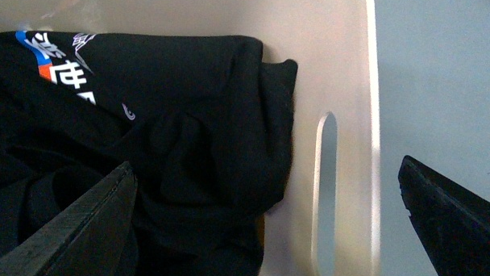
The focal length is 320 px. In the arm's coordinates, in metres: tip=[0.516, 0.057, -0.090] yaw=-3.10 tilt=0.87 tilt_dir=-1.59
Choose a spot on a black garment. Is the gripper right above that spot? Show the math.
Black garment: at (175, 131)
Where the gripper would land: (229, 188)
Gap right in the image ≈ -0.043 m
Gap up in the image ≈ 0.050 m
Image right, in the arm's axes = (cos(yaw), sin(yaw)) = (cos(-3.10), sin(-3.10)) = (-0.999, -0.042)
Image up, in the arm's axes = (-sin(yaw), cos(yaw)) = (0.042, -0.999)
Move = gap right * image right + gap up * image up = -0.043 * (-0.999, -0.042) + 0.050 * (0.042, -0.999) = (0.045, -0.048) m
Goal = tip + move = (0.516, 0.057) + (0.045, -0.048) = (0.561, 0.009) m
Length of the move = sqrt(0.045^2 + (-0.048)^2) = 0.066 m
Lined up (within 0.02 m)? 0.066 >= 0.02, so no
